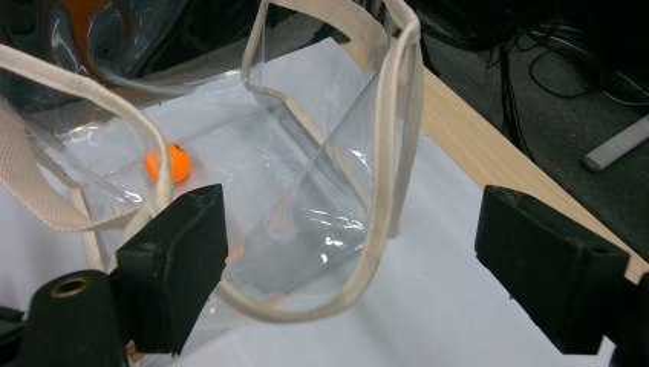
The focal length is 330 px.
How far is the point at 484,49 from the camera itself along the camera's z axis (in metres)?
1.44

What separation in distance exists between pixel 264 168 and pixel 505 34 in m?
1.50

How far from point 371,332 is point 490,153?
10.18 inches

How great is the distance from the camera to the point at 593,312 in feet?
0.21

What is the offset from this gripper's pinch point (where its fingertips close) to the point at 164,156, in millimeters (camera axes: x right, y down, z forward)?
(-74, -17, 23)

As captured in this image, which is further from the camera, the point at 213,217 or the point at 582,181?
the point at 582,181

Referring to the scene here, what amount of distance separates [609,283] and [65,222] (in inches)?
8.56

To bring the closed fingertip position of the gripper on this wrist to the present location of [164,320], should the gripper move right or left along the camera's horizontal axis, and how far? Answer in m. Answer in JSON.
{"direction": "left", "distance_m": 0.040}

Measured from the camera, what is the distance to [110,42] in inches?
9.55

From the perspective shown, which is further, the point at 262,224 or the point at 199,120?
the point at 199,120

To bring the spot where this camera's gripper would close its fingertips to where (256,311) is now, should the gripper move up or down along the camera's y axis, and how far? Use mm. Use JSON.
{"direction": "down", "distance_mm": 38}

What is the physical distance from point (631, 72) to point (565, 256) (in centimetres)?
185.1

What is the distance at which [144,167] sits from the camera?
346 millimetres

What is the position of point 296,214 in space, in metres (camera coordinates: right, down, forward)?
(-0.027, 0.031, 0.328)

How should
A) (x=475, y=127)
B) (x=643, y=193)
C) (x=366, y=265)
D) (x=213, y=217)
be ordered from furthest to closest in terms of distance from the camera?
(x=643, y=193), (x=475, y=127), (x=366, y=265), (x=213, y=217)

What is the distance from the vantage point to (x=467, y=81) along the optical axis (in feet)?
4.43

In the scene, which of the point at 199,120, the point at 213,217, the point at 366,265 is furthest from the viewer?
the point at 199,120

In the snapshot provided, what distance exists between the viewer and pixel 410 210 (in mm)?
335

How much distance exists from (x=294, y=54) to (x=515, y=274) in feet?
1.39

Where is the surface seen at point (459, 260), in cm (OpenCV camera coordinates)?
(12.6, 7.2, 30.9)

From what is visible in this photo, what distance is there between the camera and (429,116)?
0.42 metres

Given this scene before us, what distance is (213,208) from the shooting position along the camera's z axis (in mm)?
85

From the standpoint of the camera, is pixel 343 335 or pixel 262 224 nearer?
pixel 343 335

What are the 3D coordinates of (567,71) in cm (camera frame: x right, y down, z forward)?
(102.8, -47.4, 139.5)

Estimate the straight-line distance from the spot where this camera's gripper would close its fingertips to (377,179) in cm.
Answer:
3.7

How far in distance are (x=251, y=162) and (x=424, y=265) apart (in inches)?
7.97

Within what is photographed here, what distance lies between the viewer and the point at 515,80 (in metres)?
1.36
